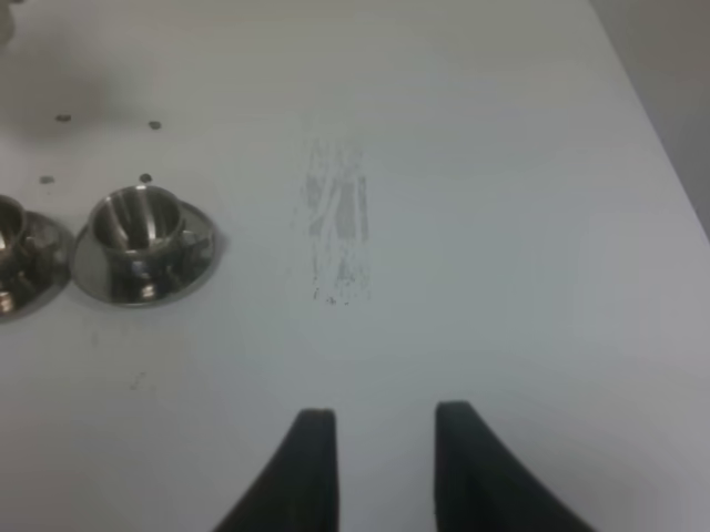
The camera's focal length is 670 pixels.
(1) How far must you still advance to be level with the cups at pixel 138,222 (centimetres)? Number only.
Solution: 31.9
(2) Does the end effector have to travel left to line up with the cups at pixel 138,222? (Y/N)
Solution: Y
